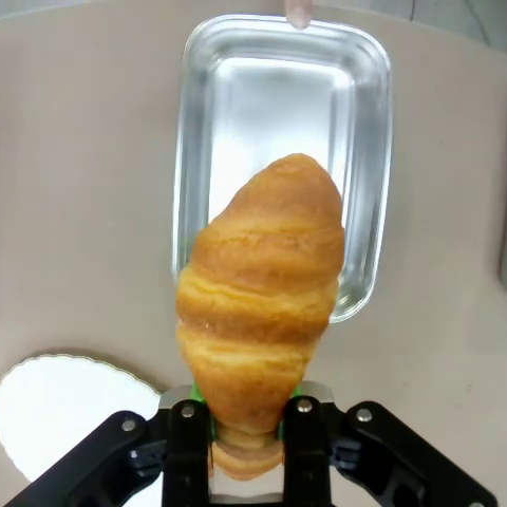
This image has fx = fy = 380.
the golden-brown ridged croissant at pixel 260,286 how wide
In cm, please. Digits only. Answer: 4.7
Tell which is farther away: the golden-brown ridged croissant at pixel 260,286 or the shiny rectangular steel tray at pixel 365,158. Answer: shiny rectangular steel tray
